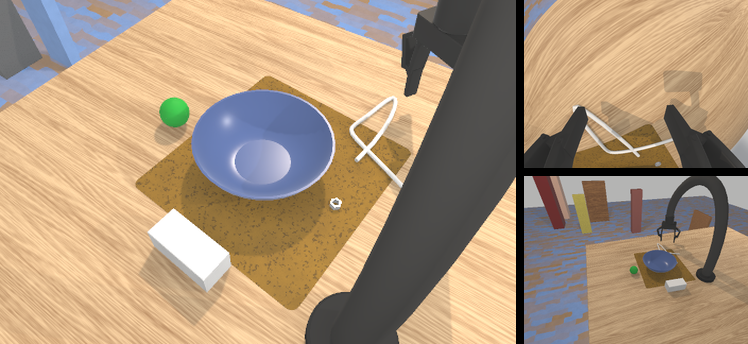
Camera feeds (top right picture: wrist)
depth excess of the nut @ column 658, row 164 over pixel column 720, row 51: 5.6 cm
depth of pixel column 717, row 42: 12.1 cm
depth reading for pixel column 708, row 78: 13.7 cm
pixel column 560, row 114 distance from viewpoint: 11.1 cm
